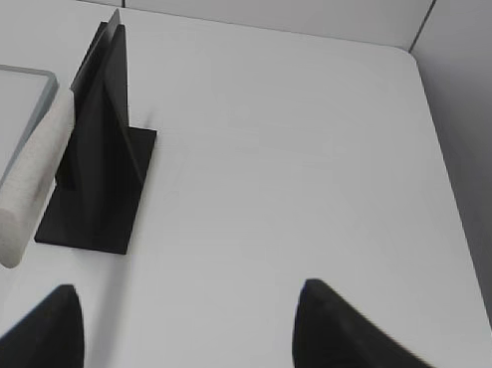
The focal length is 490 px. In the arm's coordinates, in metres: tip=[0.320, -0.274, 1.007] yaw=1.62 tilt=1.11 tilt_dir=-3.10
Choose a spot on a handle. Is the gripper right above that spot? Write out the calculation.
Handle: pixel (31, 183)
Going straight down, the gripper lands: below the image
Error right in the image ≈ -0.082 m
Error up in the image ≈ 0.123 m
Image right, in the arm's axes = (cos(yaw), sin(yaw)) = (cos(1.62), sin(1.62)) = (-0.049, 0.999)
Image up, in the arm's axes = (-sin(yaw), cos(yaw)) = (-0.999, -0.049)
Move = error right * image right + error up * image up = -0.082 * (-0.049, 0.999) + 0.123 * (-0.999, -0.049) = (-0.119, -0.088) m
New position = tip + move = (0.320, -0.274) + (-0.119, -0.088) = (0.201, -0.362) m
Distance to move = sqrt((-0.119)^2 + (-0.088)^2) = 0.148 m
Lined up (within 0.02 m)? 0.148 >= 0.02, so no
